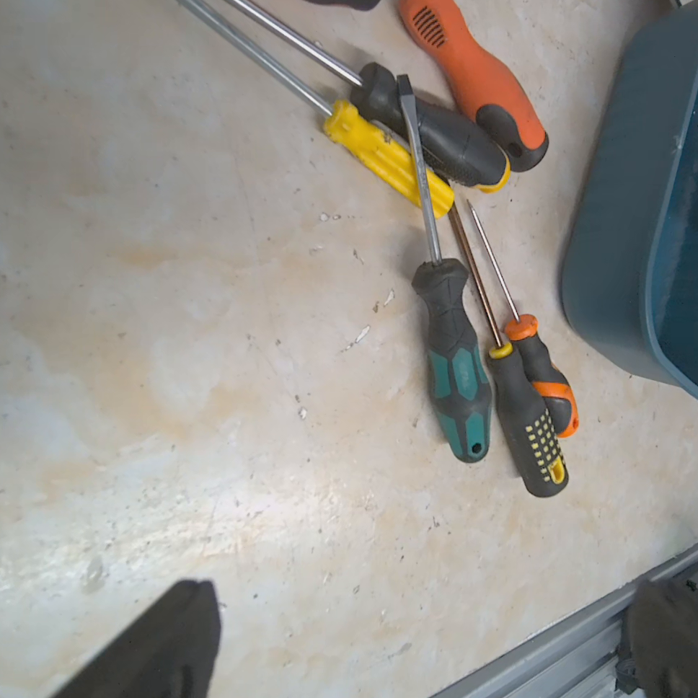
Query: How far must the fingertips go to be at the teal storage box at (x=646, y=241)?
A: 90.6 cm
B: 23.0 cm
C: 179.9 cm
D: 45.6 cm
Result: B
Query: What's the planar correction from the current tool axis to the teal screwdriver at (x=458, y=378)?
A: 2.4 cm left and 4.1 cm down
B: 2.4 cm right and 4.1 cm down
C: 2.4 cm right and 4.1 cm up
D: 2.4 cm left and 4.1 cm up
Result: B
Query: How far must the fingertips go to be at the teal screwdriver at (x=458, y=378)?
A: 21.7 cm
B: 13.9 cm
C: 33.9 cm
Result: B
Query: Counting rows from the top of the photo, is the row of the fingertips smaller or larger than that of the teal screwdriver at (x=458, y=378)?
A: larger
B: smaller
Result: A
